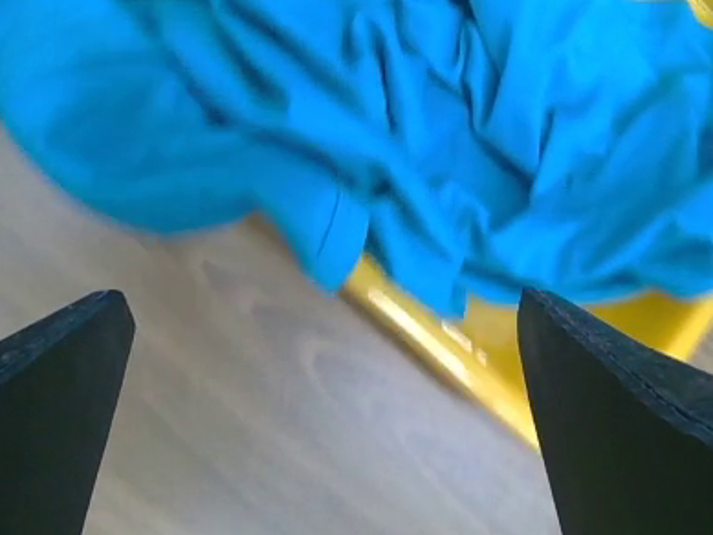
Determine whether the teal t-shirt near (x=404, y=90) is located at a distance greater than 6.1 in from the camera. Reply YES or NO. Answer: YES.
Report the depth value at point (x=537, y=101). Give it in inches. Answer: Approx. 10.8 in.
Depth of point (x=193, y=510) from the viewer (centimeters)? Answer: Approx. 30.2 cm.
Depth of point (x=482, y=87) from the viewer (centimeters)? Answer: Approx. 27.5 cm.
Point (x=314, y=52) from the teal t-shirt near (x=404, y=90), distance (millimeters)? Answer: Approx. 43 mm.
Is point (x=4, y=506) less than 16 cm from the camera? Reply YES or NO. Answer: YES.
